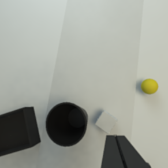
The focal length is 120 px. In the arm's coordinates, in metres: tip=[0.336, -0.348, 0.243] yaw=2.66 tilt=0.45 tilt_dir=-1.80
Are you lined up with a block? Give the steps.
Block: at (106, 122)
Spot straight below the gripper: (108, 118)
Offset right in the image: about -0.005 m
Offset up in the image: about -0.006 m
Image right, in the arm's axes = (cos(yaw), sin(yaw)) = (cos(2.66), sin(2.66)) = (-0.886, 0.463)
Image up, in the arm's axes = (-sin(yaw), cos(yaw)) = (-0.463, -0.886)
Move = offset right * image right + offset up * image up = -0.005 * (-0.886, 0.463) + (-0.006) * (-0.463, -0.886) = (0.007, 0.003) m
Goal = tip + move = (0.336, -0.348) + (0.007, 0.003) = (0.343, -0.345) m
Length of the move = sqrt(0.007^2 + 0.003^2) = 0.008 m
Lined up (within 0.02 m)? 0.008 < 0.02, so yes
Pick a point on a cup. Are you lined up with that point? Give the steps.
Cup: at (66, 124)
Spot straight below the gripper: (108, 118)
Offset right in the image: about -0.094 m
Offset up in the image: about -0.015 m
Image right, in the arm's axes = (cos(yaw), sin(yaw)) = (cos(2.66), sin(2.66)) = (-0.886, 0.463)
Image up, in the arm's axes = (-sin(yaw), cos(yaw)) = (-0.463, -0.886)
Move = offset right * image right + offset up * image up = -0.094 * (-0.886, 0.463) + (-0.015) * (-0.463, -0.886) = (0.090, -0.030) m
Goal = tip + move = (0.336, -0.348) + (0.090, -0.030) = (0.426, -0.378) m
Length of the move = sqrt(0.090^2 + (-0.030)^2) = 0.095 m
Lined up (within 0.02 m)? 0.095 >= 0.02, so no
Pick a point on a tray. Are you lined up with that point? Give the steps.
Tray: at (10, 133)
Spot straight below the gripper: (108, 118)
Offset right in the image: about -0.247 m
Offset up in the image: about -0.043 m
Image right, in the arm's axes = (cos(yaw), sin(yaw)) = (cos(2.66), sin(2.66)) = (-0.886, 0.463)
Image up, in the arm's axes = (-sin(yaw), cos(yaw)) = (-0.463, -0.886)
Move = offset right * image right + offset up * image up = -0.247 * (-0.886, 0.463) + (-0.043) * (-0.463, -0.886) = (0.239, -0.076) m
Goal = tip + move = (0.336, -0.348) + (0.239, -0.076) = (0.575, -0.424) m
Length of the move = sqrt(0.239^2 + (-0.076)^2) = 0.251 m
Lined up (within 0.02 m)? 0.251 >= 0.02, so no
